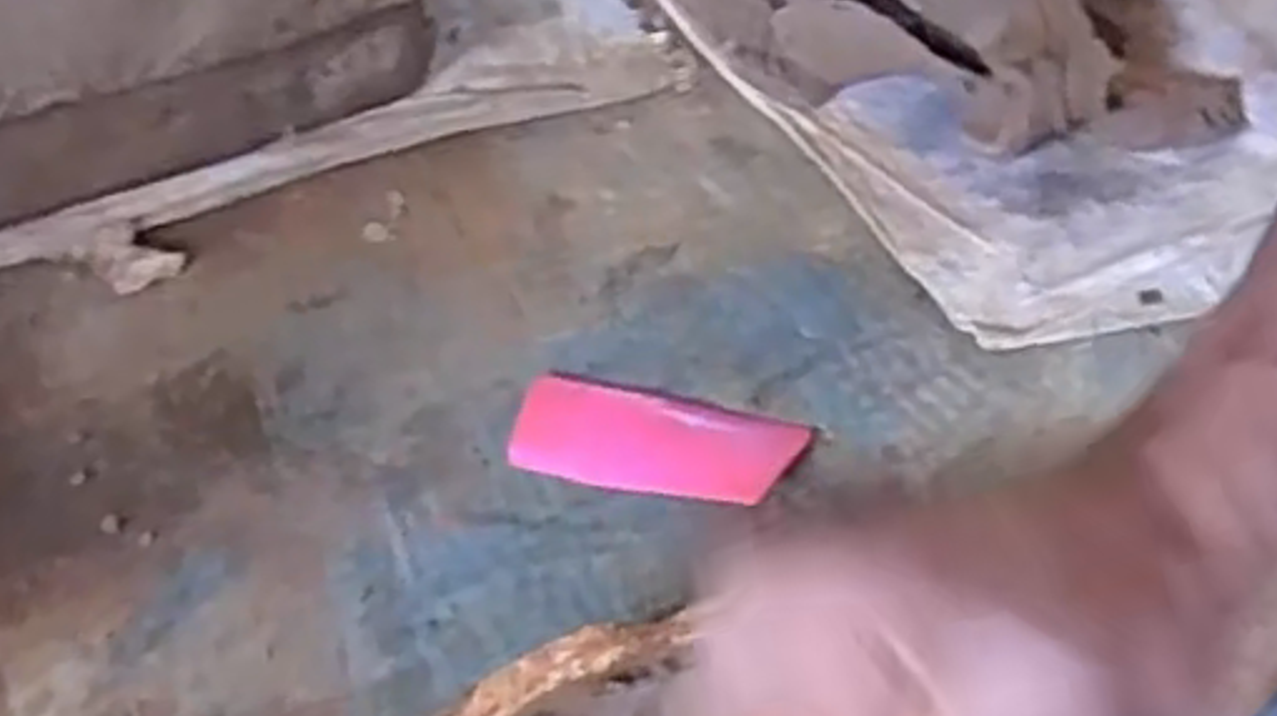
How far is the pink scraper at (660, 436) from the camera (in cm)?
57.4
